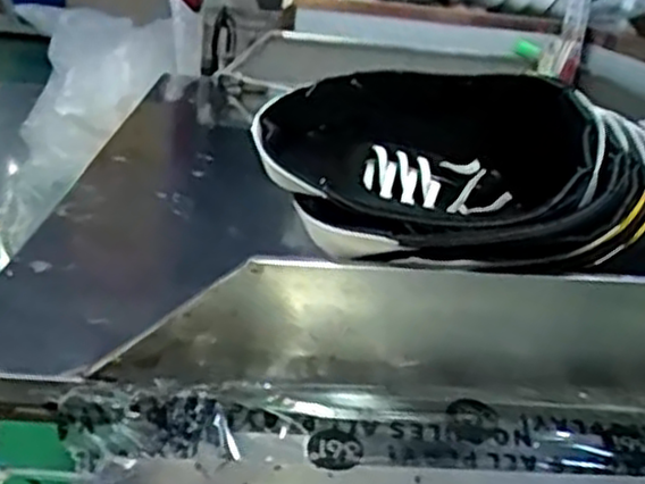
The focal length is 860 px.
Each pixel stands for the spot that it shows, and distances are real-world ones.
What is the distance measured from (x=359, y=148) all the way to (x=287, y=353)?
0.16m

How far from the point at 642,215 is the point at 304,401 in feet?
0.83

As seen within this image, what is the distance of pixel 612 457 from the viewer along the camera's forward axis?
0.55 metres

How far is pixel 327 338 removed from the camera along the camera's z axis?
0.55 meters

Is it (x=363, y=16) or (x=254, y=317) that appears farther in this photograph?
(x=363, y=16)

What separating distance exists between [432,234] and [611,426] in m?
0.19

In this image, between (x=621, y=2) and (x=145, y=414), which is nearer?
(x=145, y=414)

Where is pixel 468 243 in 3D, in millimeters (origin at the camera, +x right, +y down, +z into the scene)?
(89, 1, 518)

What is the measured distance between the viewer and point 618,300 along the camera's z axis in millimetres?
557

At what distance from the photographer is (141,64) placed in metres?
2.17

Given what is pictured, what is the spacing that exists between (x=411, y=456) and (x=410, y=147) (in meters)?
0.21

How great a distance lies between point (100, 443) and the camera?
1.882ft

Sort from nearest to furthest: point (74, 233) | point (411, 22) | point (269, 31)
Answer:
point (74, 233) < point (411, 22) < point (269, 31)

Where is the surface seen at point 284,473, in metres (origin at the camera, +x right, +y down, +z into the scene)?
(-0.022, 0.137, 0.508)

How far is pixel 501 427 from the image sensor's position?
555 millimetres

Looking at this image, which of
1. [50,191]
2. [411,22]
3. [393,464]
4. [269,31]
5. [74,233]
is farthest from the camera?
[50,191]

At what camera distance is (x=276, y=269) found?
1.745ft

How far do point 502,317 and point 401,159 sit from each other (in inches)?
5.18

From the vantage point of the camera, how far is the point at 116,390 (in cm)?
56.2

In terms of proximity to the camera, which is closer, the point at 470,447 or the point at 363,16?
the point at 470,447

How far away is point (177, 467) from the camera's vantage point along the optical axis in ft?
1.67

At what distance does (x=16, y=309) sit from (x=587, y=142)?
44.2 centimetres

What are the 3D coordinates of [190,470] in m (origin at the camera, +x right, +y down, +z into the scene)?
(-0.078, 0.135, 0.506)
